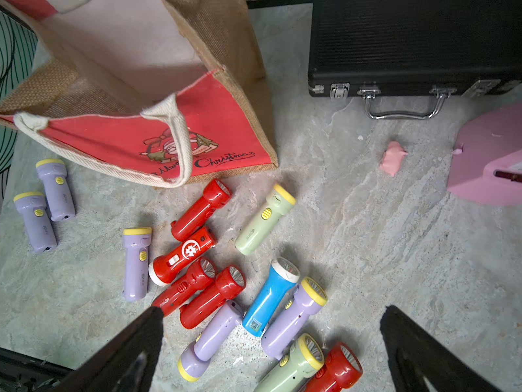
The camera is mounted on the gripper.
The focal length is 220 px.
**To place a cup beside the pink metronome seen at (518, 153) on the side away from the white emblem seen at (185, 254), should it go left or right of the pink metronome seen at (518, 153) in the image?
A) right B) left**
A

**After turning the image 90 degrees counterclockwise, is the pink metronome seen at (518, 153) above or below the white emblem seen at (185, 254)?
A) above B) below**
A

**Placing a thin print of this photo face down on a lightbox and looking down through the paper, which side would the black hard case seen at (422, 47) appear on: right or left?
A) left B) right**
A

